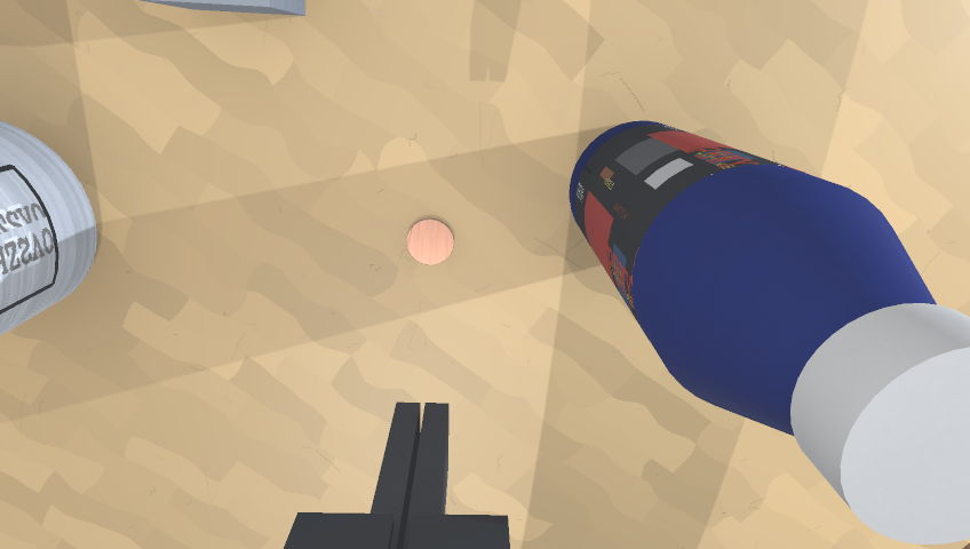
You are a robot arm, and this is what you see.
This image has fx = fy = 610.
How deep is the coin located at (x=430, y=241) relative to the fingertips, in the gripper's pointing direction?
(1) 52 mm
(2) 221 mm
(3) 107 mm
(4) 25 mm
(3) 107 mm

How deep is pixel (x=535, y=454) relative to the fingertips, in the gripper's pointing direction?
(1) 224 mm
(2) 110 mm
(2) 110 mm

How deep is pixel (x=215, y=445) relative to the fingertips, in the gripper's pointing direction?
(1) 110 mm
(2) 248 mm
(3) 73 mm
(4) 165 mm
(1) 110 mm

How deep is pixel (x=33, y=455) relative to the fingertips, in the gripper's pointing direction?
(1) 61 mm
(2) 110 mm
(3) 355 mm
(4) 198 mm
(2) 110 mm

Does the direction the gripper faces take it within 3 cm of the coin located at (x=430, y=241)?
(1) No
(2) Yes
(2) Yes

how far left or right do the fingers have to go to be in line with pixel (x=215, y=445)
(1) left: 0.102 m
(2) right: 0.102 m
(1) left: 0.102 m

